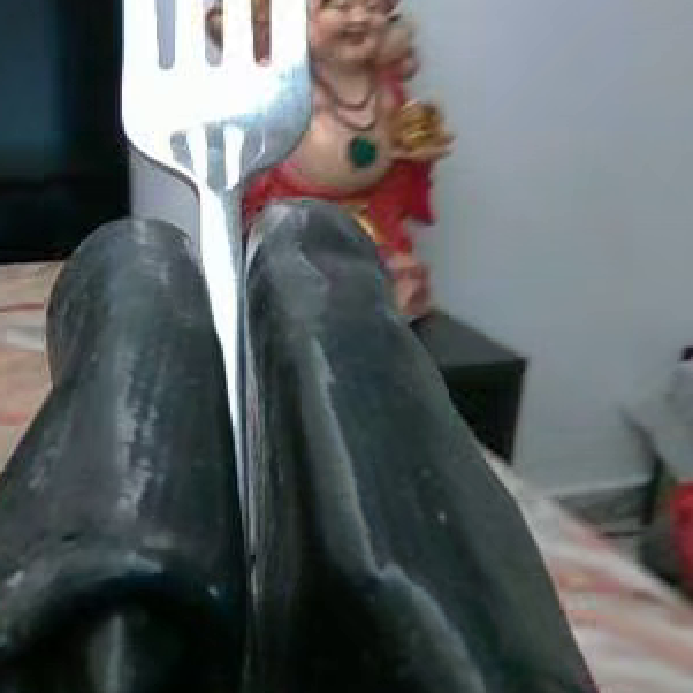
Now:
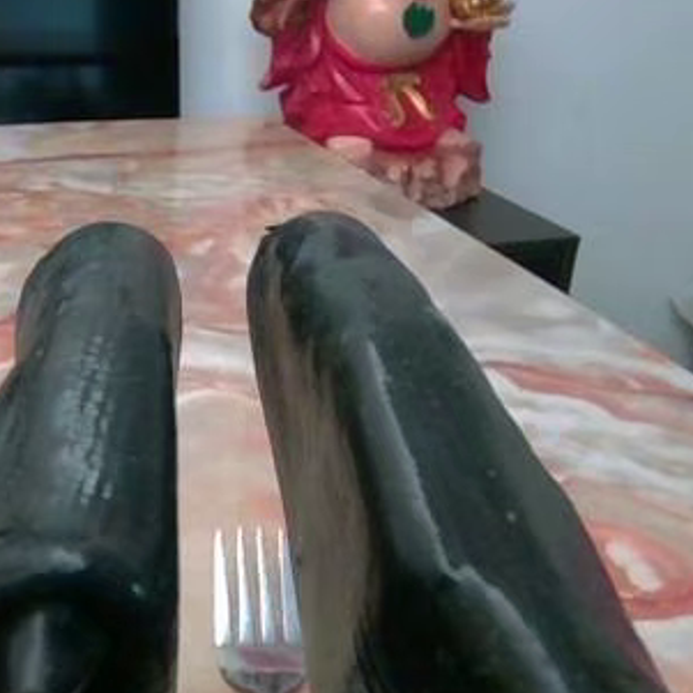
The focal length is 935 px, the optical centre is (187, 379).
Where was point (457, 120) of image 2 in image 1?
[403, 245]
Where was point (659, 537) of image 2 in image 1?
out of view
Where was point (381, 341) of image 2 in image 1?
on the gripper
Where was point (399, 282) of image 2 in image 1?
on the gripper
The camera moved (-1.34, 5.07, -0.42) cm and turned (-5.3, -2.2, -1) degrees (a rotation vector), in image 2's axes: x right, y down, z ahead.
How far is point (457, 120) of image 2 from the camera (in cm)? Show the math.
Same point in image 1: (403, 245)
Lens distortion: small
Without the rotation = (403, 245) rotated by (5.3, 2.2, 1) degrees = (449, 158)
Parallax in y = 158 − 120 = 38 px
Pixels from centre = 158 − 379 = -221 px
Depth = (focal length × move down − pixels from centre × move ahead) / parallax = (935 × 5.07 − (-221) × (-0.42)) / 38 = (4740.45 − 92.82) / 38 = 4647.63 / 38 = 122.3 cm
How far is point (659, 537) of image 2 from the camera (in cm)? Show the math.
Same point in image 1: out of view, so can't triangulate
Estimated depth ≈ 30.9 cm
